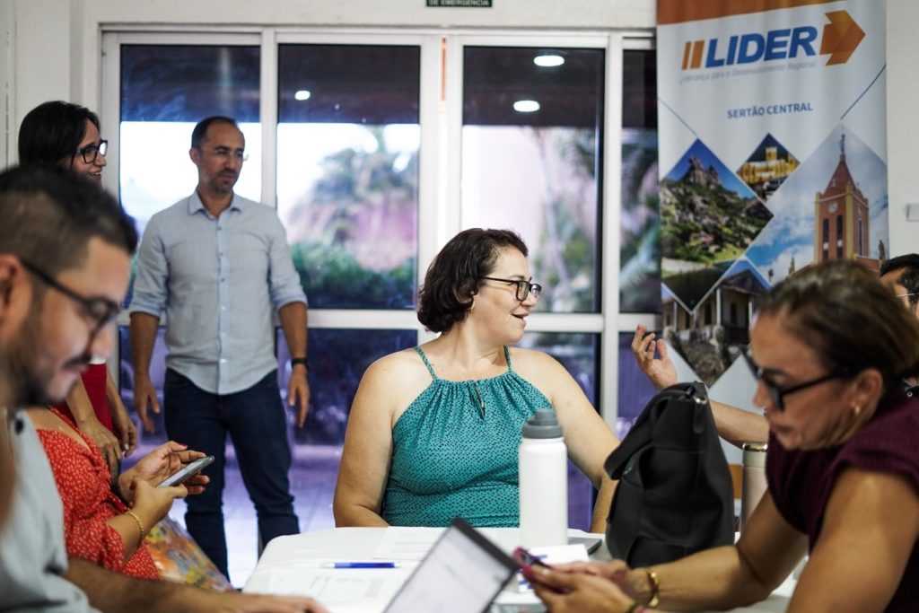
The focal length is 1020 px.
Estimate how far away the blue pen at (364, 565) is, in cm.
174.1
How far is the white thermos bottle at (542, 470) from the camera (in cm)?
175.3
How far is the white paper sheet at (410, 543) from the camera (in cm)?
189.5
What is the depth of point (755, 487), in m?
1.78
